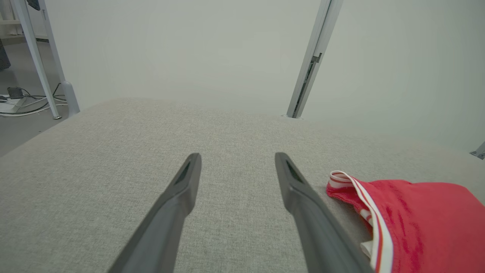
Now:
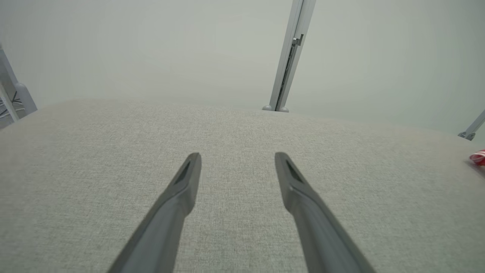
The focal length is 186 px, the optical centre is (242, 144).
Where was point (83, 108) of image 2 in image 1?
[139, 104]
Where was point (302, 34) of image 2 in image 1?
[321, 53]
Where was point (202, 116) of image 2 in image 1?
[236, 117]
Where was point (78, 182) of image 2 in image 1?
[153, 155]
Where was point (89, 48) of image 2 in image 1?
[133, 55]
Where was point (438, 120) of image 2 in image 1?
[449, 138]
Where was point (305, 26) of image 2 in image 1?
[324, 46]
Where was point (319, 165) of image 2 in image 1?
[335, 160]
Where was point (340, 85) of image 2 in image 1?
[354, 100]
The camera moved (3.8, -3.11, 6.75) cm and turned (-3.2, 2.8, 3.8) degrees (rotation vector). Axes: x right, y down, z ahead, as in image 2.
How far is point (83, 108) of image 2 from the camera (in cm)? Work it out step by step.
Same point in image 1: (139, 104)
Lens distortion: too large to triangulate
Depth ≈ 35.0 cm
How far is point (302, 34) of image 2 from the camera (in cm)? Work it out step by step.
Same point in image 1: (321, 53)
Lens distortion: small
Corrected for the turn = (321, 53) rotated by (3.2, -2.8, -3.8) degrees = (306, 37)
Disparity in x = 306 - 302 = 4 px, too small to triangulate
Depth ≈ 63.4 cm
